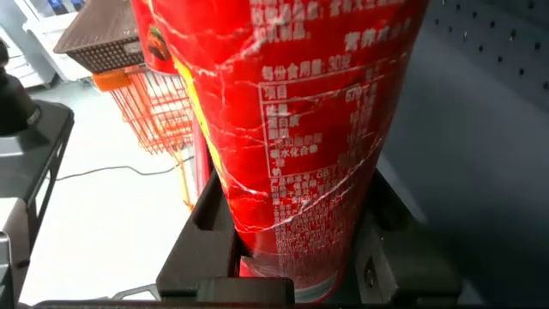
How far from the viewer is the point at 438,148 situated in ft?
0.821

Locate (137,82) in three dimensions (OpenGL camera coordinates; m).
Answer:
(-0.343, 0.176, -0.690)

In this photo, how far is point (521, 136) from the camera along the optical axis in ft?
0.816

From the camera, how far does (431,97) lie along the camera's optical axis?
29.3cm

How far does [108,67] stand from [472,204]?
28.48 inches

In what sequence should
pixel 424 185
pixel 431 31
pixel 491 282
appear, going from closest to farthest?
pixel 491 282 → pixel 424 185 → pixel 431 31

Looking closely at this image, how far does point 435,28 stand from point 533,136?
0.537ft

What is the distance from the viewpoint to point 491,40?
271 millimetres

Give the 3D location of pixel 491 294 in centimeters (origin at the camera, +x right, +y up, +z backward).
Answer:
(13.4, -8.8, -17.7)

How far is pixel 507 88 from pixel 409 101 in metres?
0.083

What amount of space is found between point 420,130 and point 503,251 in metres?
0.116

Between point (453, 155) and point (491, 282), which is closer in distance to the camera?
point (491, 282)

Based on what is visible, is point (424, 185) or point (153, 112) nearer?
point (424, 185)

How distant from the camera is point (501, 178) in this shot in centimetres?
22.4

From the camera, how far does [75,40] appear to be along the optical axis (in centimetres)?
62.7

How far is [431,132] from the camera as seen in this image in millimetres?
263

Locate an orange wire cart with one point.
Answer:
(159, 102)

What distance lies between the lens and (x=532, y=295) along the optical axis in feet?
0.568
